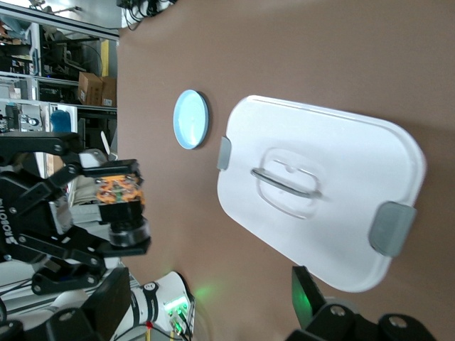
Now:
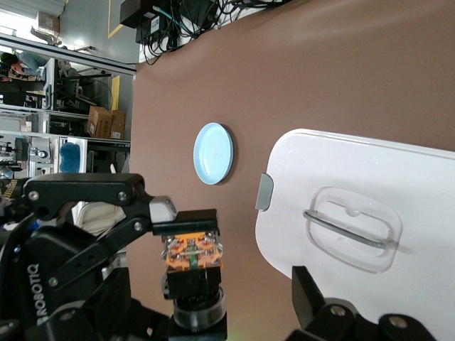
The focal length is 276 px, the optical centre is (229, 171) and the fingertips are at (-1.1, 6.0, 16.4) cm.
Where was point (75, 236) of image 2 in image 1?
[28, 178]
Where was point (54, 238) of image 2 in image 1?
[11, 179]
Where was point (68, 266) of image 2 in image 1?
[22, 199]
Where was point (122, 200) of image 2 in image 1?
[58, 151]
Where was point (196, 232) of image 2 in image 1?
[116, 175]
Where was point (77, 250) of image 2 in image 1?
[28, 187]
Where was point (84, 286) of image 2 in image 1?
[37, 215]
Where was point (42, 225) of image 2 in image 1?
[3, 170]
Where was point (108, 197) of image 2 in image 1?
[47, 148]
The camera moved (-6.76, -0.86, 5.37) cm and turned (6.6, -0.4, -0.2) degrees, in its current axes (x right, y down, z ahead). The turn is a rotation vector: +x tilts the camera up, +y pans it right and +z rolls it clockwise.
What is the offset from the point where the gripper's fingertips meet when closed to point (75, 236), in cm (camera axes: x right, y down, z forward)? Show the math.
Match in image 1: (28, 178)
Lens distortion: small
With the camera's turn undone = (28, 178) rotated by (-6.6, 0.4, 0.2) degrees = (29, 209)
Parallax in x = 29 - 75 = -46 px
Pixels from centre = 29 - 229 = -200 px
Depth = (focal length * move right - pixels from centre * move ahead) / parallax = (276 * (-6.76) - (-200) * 5.37) / (-46) = (-1865.76 - (-1074)) / (-46) = -791.76 / (-46) = 17.2 cm
Right of the camera = (x - centre x) * depth / focal length = (75 - 229) * 17.2 / 276 = -9.6 cm
Down from the camera = (y - centre y) * depth / focal length = (236 - 171) * 17.2 / 276 = 4.1 cm
From the fingertips = (right, down, depth) - fingertips = (-9.6, 4.1, 17.2) - (-1.1, 6.0, 16.4) = (-8.5, -1.9, 0.8) cm
If I closed now, would that point be between the fingertips? no
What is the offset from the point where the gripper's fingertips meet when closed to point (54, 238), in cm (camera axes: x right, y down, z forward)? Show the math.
Match in image 1: (11, 179)
Lens distortion: small
With the camera's turn undone = (11, 179) rotated by (-6.6, 0.4, 0.2) degrees = (12, 210)
Parallax in x = 12 - 54 = -42 px
Pixels from centre = 12 - 229 = -217 px
Depth = (focal length * move right - pixels from centre * move ahead) / parallax = (276 * (-6.76) - (-217) * 5.37) / (-42) = (-1865.76 - (-1165.29)) / (-42) = -700.47 / (-42) = 16.7 cm
Right of the camera = (x - centre x) * depth / focal length = (54 - 229) * 16.7 / 276 = -10.6 cm
Down from the camera = (y - centre y) * depth / focal length = (238 - 171) * 16.7 / 276 = 4.1 cm
From the fingertips = (right, down, depth) - fingertips = (-10.6, 4.1, 16.7) - (-1.1, 6.0, 16.4) = (-9.5, -1.9, 0.3) cm
If I closed now, would that point be between the fingertips? no
